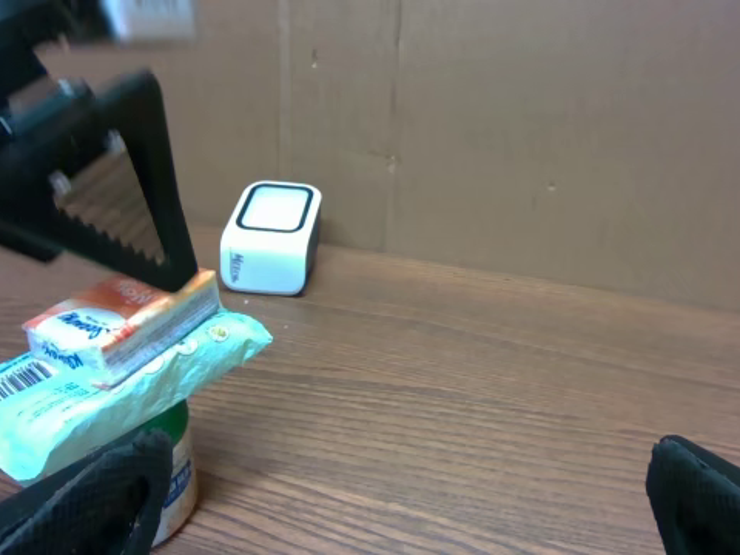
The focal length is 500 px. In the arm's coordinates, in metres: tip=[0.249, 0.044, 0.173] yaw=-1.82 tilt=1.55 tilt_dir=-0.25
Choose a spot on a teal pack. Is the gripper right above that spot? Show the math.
Teal pack: at (31, 407)
Going straight down, the gripper lands: below the image
Gap right in the image ~ -0.154 m
Gap up in the image ~ 0.092 m
Image right, in the arm's axes = (cos(yaw), sin(yaw)) = (cos(-1.82), sin(-1.82)) = (-0.247, -0.969)
Image up, in the arm's axes = (-sin(yaw), cos(yaw)) = (0.969, -0.247)
Move = gap right * image right + gap up * image up = -0.154 * (-0.247, -0.969) + 0.092 * (0.969, -0.247) = (0.127, 0.127) m
Goal = tip + move = (0.249, 0.044) + (0.127, 0.127) = (0.376, 0.171) m
Distance to move = sqrt(0.127**2 + 0.127**2) = 0.180 m
Lined up (within 0.02 m)? 0.180 >= 0.02, so no
